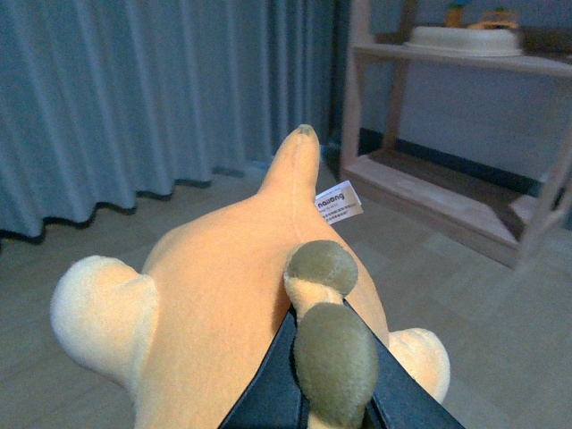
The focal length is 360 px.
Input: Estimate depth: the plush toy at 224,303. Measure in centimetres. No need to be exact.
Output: 12 centimetres
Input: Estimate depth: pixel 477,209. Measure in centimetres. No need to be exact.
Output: 106 centimetres
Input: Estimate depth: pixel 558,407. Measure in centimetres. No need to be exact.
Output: 62 centimetres
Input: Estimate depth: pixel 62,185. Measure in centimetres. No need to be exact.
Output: 104 centimetres
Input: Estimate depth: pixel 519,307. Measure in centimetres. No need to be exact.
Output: 81 centimetres
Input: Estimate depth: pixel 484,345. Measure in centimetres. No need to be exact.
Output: 72 centimetres
